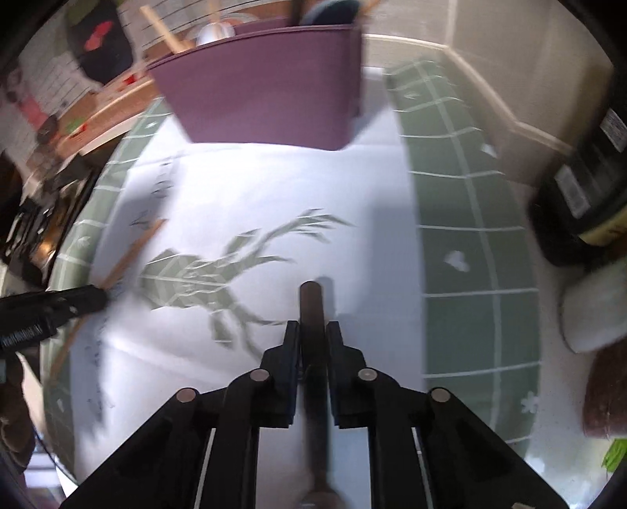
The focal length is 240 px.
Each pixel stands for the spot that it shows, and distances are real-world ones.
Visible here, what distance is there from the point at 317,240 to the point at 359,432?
11.7cm

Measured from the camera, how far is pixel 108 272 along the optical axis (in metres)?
0.167

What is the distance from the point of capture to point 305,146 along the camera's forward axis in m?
0.185

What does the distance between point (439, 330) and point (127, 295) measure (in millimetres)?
226

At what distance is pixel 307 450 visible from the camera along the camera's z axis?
10.2cm

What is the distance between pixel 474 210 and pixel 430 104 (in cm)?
12.9

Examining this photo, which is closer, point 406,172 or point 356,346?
point 356,346

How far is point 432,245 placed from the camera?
0.462ft

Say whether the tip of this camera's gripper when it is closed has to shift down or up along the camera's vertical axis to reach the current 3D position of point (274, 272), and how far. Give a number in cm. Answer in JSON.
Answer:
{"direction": "up", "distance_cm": 3.2}

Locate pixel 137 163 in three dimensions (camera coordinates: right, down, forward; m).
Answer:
(-0.215, -0.127, 0.219)

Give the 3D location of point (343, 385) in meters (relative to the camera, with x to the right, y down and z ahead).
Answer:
(0.011, 0.042, 0.077)

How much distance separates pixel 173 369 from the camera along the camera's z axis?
4.93 inches

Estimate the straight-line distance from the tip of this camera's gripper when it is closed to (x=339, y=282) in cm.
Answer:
3.3

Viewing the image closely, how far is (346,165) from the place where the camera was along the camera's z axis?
0.174 m

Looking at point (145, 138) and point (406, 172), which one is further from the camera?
point (145, 138)

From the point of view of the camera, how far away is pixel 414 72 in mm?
204

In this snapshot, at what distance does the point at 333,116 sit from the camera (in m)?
0.151

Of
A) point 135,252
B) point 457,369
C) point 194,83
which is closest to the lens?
point 457,369

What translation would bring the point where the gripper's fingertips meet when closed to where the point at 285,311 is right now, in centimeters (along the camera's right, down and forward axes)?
(-1.7, -1.0, 0.8)

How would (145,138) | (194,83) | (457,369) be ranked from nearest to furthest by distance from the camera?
(457,369)
(194,83)
(145,138)

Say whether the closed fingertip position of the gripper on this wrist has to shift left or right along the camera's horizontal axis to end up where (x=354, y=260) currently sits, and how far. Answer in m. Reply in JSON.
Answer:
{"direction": "right", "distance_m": 0.024}

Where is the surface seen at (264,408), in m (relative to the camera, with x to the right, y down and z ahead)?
(-0.016, 0.047, 0.069)

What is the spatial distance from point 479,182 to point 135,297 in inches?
11.19

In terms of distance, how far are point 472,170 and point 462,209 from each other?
0.134ft

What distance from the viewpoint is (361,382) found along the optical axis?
0.245 ft

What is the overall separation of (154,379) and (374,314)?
0.489ft

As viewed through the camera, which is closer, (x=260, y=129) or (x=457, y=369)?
(x=457, y=369)
